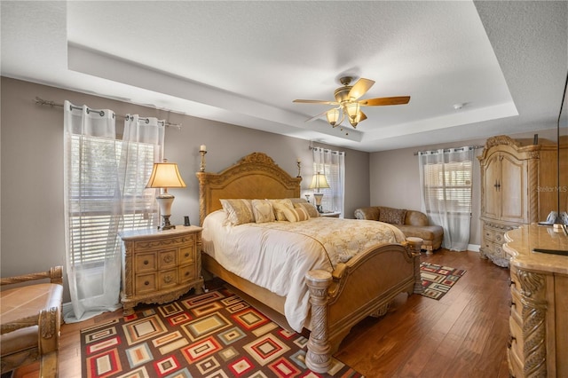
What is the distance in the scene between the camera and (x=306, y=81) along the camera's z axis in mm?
2715

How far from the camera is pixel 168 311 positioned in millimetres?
2541

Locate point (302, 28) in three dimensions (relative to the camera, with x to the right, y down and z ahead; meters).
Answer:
(0.14, -1.26, 1.84)

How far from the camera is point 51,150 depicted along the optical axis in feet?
7.79

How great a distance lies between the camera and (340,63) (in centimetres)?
233

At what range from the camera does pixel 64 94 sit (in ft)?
8.13

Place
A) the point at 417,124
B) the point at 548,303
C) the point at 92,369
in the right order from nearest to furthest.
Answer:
the point at 548,303, the point at 92,369, the point at 417,124

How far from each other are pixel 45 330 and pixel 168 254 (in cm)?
125

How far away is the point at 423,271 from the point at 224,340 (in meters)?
3.20

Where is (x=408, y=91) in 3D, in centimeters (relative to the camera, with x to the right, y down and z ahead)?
(160, -125, 301)

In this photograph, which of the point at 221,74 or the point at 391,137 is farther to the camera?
the point at 391,137

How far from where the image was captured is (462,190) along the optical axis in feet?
16.3

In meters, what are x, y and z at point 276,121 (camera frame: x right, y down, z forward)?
(-0.12, -1.05, 3.62)

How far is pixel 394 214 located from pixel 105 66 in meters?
5.89

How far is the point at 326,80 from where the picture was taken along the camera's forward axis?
2.69 m

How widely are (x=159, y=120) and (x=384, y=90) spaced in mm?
2887

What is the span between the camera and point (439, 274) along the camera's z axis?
11.7 feet

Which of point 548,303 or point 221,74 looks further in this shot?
point 221,74

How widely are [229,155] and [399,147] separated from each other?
4.40 meters

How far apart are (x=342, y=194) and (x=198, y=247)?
3.61 meters

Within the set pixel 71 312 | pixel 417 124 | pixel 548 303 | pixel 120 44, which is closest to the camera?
pixel 548 303

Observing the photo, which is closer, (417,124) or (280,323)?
(280,323)

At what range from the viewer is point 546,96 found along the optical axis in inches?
102
